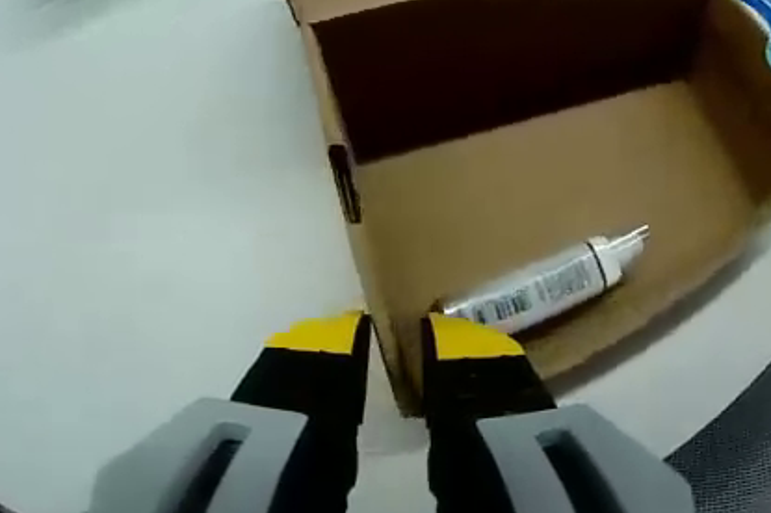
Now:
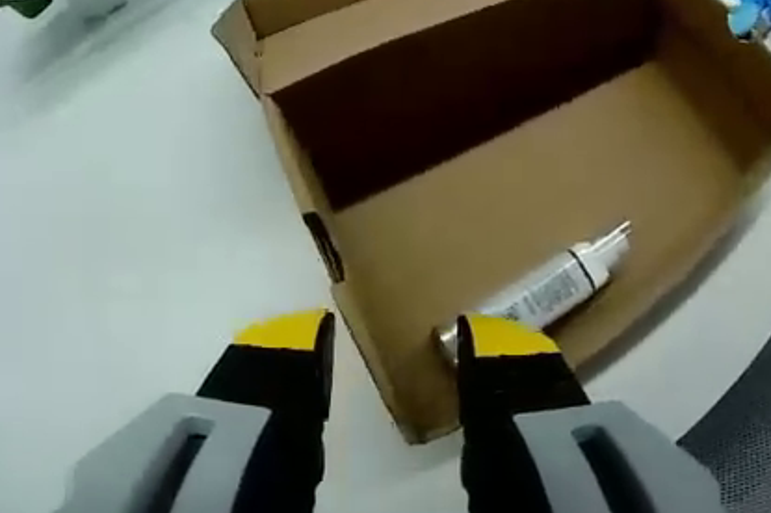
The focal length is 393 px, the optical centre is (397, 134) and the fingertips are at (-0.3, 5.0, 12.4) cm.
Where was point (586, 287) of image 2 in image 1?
[598, 282]
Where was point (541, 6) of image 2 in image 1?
out of view
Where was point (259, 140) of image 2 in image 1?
[288, 83]
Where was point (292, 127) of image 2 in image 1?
[328, 64]
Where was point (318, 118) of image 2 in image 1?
[358, 60]
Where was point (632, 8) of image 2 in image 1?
[673, 21]
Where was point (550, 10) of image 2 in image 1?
[596, 6]
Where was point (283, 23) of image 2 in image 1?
out of view
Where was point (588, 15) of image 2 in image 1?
[631, 18]
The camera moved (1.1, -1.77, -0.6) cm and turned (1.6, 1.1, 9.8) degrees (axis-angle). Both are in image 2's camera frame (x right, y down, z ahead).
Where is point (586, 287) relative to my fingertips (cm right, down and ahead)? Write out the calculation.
Match in image 1: (598, 282)
Lens distortion: too large to triangulate
Depth by eye ≈ 16.9 cm
Right of the camera ≈ 9.4 cm
Down from the camera ≈ 7.6 cm
Offset = (right, down, depth) - fingertips = (9.4, 7.6, 16.9) - (-0.3, 5.0, 12.4) = (9.7, 2.6, 4.5) cm
If I closed now, would that point be between the fingertips? no
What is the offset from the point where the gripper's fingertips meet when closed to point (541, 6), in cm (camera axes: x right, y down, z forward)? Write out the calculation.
Match in image 1: out of view, so can't triangulate
Depth by eye ≈ 20.5 cm
Right of the camera ≈ 8.2 cm
Down from the camera ≈ -7.3 cm
Offset = (right, down, depth) - fingertips = (8.2, -7.3, 20.5) - (-0.3, 5.0, 12.4) = (8.5, -12.3, 8.1) cm
If I closed now, would that point be between the fingertips? no
